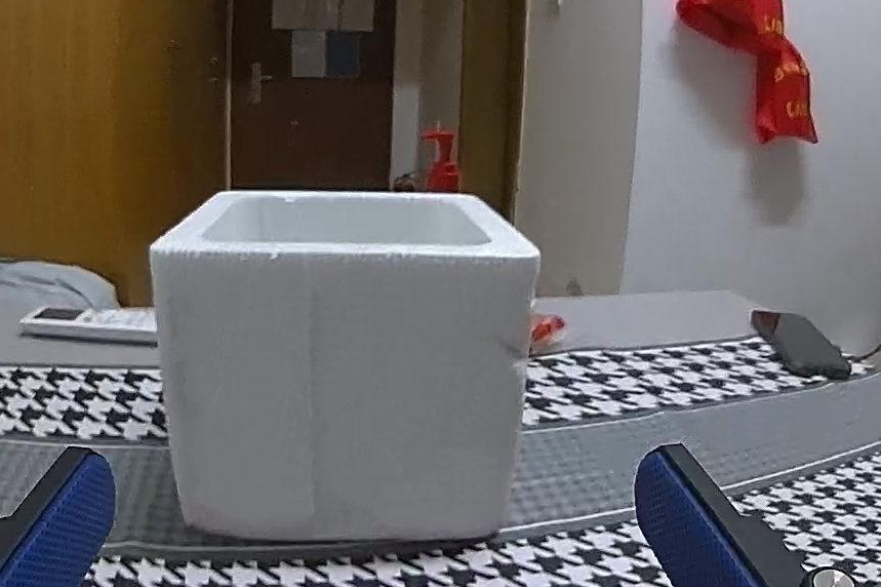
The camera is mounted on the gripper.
Give me the width of the white foam box, please. Answer in inches. Leave out the unit. -> 6.8
Hey, which is nearer the camera, the white foam box or the dark phone at [798, 341]? -> white foam box
